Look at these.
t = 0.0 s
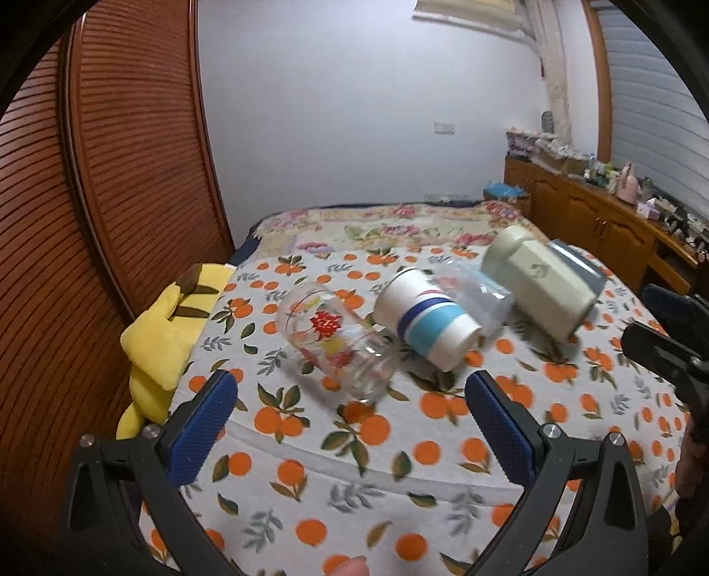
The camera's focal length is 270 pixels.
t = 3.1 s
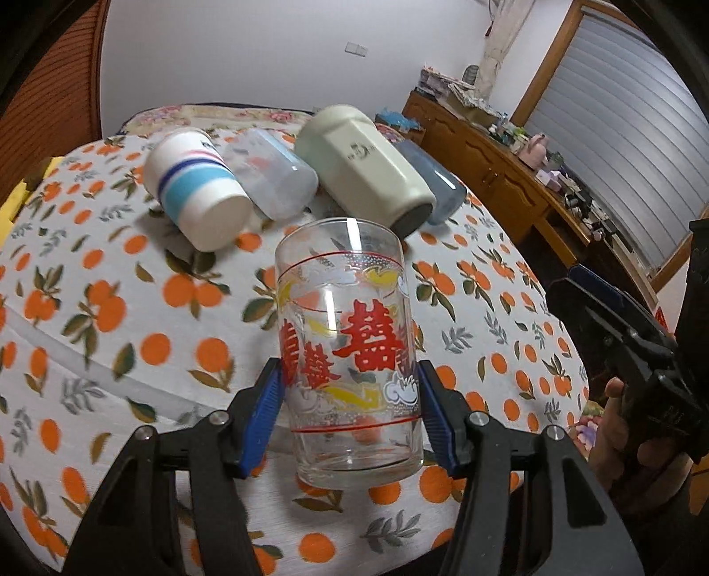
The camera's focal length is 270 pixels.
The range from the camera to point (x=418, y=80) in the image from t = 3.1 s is 171.5 cm.
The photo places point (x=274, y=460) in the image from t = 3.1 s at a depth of 11.8 cm.
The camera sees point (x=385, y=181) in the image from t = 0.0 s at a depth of 201.4 cm.
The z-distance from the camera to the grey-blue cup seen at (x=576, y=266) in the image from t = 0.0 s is 26.7 cm.
